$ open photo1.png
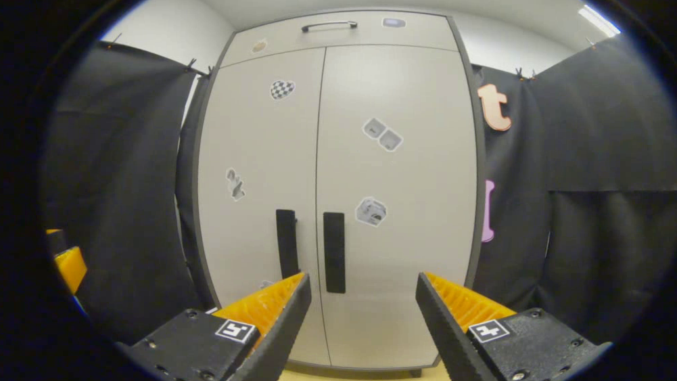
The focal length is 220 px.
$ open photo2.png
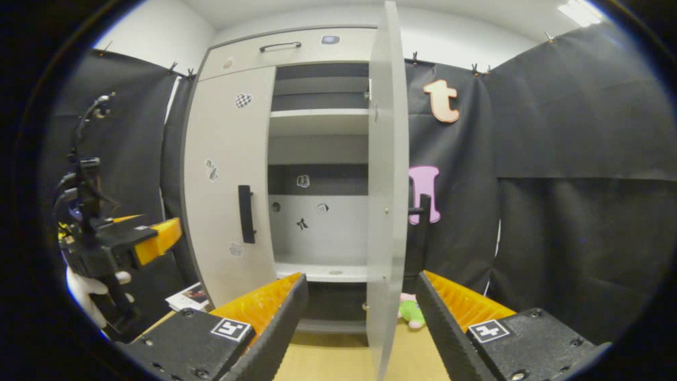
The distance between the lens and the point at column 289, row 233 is 28.9in.
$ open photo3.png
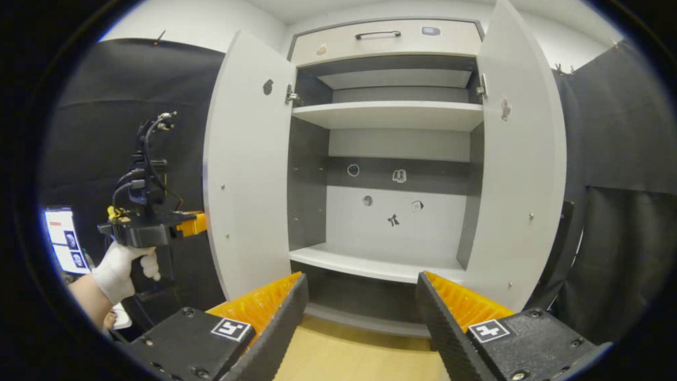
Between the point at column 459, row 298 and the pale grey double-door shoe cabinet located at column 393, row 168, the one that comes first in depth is the point at column 459, row 298.
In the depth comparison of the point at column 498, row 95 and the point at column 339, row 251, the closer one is the point at column 498, row 95.
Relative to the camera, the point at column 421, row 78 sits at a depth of 19.1in.
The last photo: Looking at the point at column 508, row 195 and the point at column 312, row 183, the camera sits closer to the point at column 508, row 195.
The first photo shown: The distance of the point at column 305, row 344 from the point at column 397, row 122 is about 20.2in.
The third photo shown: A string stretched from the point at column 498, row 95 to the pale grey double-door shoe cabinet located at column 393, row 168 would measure 17.7in.
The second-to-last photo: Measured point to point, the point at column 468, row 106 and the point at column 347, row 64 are 18.8in apart.
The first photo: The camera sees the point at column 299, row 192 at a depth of 13.1in.
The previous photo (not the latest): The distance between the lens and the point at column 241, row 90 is 15.4in.
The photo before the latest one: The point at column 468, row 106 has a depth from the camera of 24.0in.
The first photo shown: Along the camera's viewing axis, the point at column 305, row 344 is 13.5in out.
